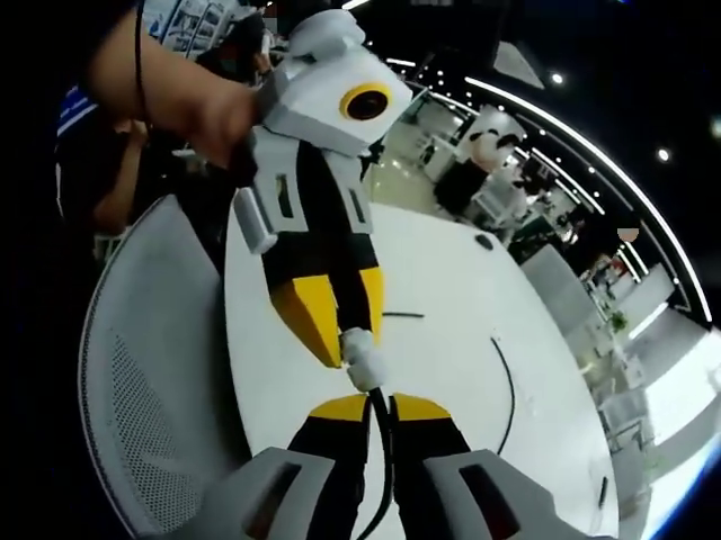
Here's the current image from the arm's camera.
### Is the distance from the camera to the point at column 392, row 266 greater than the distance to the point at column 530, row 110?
no

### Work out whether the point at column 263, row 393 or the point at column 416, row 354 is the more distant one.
the point at column 416, row 354

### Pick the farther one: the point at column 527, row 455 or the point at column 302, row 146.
the point at column 527, row 455

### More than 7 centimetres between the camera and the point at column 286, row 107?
yes

